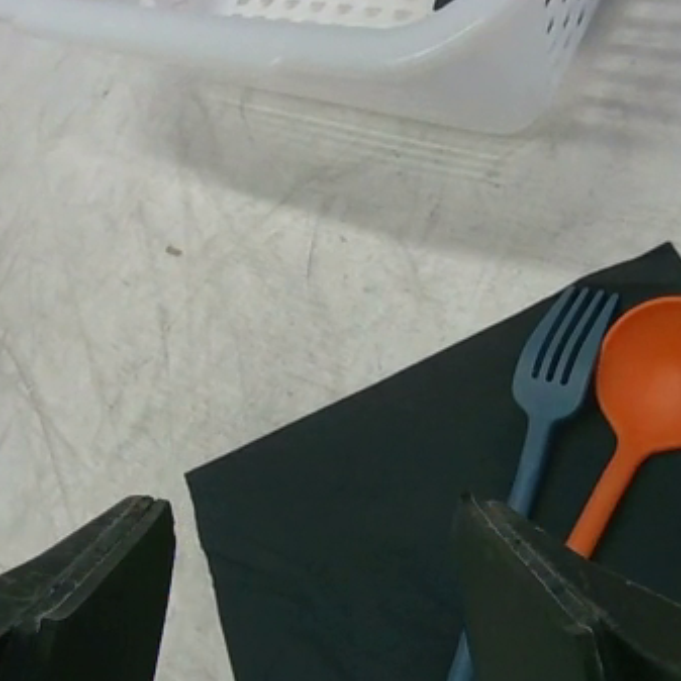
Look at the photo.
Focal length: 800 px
From the camera's view, can you rule out the blue fork at pixel <560, 354> being to the right of the orange spoon at pixel <671, 378>? -> Yes
If the wrist rolled 180 degrees so the camera is upside down, would the blue fork at pixel <560, 354> show up to the left or right of the orange spoon at pixel <671, 378>? -> Right
